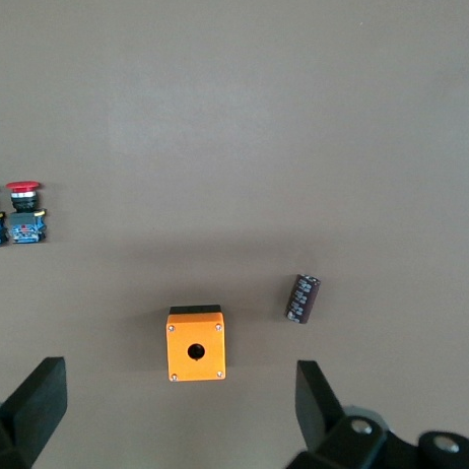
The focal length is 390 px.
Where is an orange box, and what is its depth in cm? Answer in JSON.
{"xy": [195, 329], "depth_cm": 49.1}
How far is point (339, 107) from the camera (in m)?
0.514
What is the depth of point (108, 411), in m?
0.571
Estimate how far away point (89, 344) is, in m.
0.554
